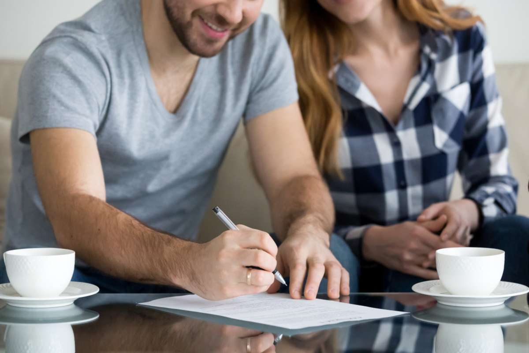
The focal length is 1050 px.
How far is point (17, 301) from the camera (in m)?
1.299
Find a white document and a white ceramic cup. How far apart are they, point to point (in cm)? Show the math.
White document: at (275, 310), depth ≈ 130.2 cm
White ceramic cup: at (39, 270), depth ≈ 126.7 cm
Gap in the image plane ≈ 29.1 cm
Depth gap = 130.2 - 126.7 = 3.5 cm
Total distance = √(gap in the image plane² + depth gap²) = √(29.1² + 3.5²) = 29.3 cm
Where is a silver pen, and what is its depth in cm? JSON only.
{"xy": [235, 228], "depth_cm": 134.0}
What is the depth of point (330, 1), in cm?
192.7
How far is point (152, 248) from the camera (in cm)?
139.2
